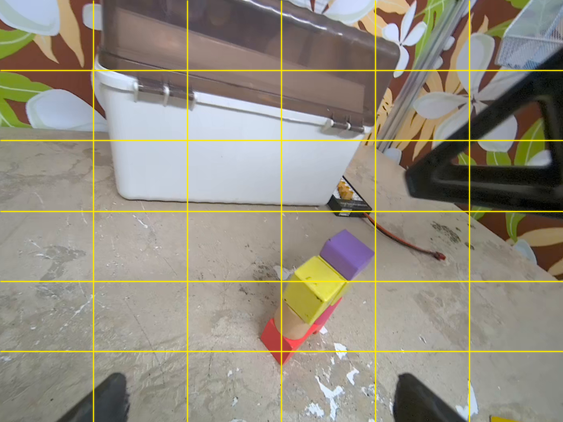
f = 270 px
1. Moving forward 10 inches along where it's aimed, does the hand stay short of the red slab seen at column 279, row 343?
No
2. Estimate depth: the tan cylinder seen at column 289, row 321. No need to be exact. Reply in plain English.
The depth is 8 inches.
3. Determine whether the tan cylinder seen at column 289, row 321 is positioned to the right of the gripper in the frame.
Yes
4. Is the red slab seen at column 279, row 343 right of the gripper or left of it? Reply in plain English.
Should be right.
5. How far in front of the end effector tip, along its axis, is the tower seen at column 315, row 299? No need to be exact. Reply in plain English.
Approx. 3 inches.
